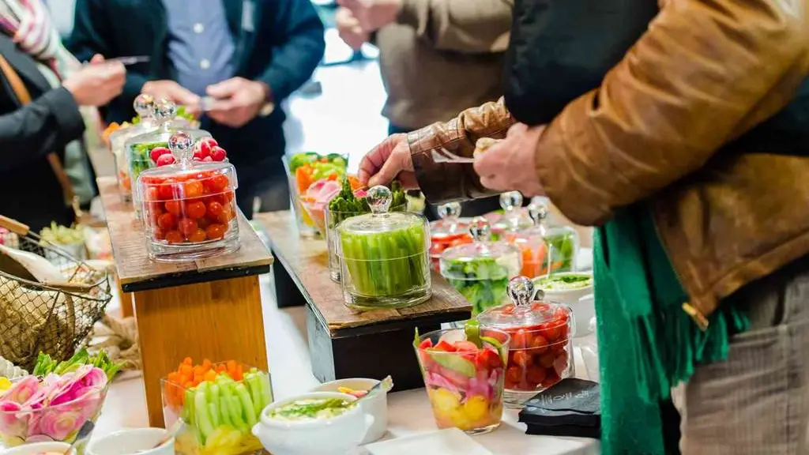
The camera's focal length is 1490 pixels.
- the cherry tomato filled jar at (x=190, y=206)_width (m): 0.132
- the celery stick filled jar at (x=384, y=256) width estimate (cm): 11.8
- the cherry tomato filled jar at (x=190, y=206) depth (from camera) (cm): 211.1
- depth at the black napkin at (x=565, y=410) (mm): 1898
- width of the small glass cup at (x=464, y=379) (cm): 10.4
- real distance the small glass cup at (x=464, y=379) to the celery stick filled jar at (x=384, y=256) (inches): 9.2
